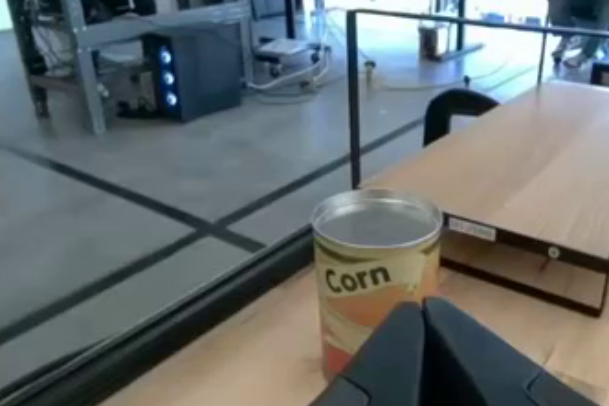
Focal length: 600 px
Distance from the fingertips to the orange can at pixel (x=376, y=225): 21 cm.
